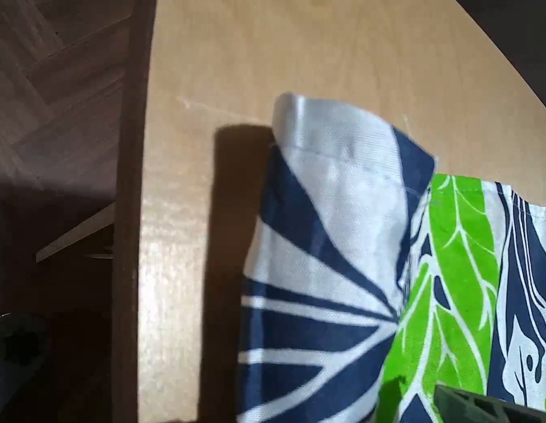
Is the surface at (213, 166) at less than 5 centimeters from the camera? No.
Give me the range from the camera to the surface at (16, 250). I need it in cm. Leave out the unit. 69.4
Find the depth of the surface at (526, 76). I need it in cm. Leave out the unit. 102.5
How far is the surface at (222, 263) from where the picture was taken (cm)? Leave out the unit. 9.5
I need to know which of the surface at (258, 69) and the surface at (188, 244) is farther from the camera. surface at (258, 69)
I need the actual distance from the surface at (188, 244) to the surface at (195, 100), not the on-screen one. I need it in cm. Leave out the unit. 3.4
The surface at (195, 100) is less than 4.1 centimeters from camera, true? No.
